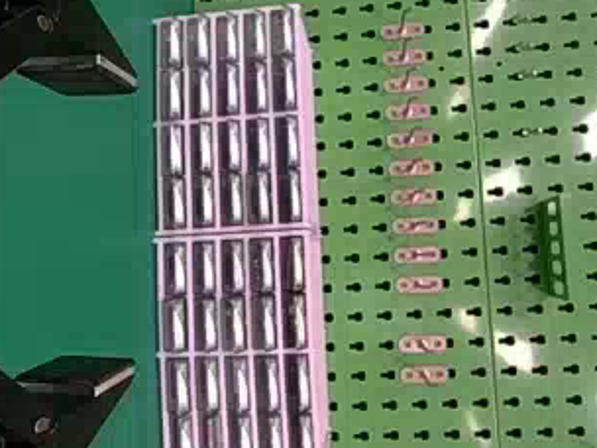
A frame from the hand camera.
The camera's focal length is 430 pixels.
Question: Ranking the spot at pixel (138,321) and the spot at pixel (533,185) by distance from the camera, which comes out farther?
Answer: The spot at pixel (533,185).

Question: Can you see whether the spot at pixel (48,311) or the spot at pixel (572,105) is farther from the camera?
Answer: The spot at pixel (572,105).

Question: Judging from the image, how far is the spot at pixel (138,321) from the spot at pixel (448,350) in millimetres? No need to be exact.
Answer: Approx. 480 millimeters.

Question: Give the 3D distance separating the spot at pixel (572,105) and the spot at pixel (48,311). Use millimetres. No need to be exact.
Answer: Approx. 804 millimeters.

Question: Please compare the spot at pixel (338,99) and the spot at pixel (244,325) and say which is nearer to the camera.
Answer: The spot at pixel (244,325).

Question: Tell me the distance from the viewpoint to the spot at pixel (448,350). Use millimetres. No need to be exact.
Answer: Approx. 686 millimeters.

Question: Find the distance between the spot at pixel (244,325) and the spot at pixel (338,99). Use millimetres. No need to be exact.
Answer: Approx. 423 millimeters.

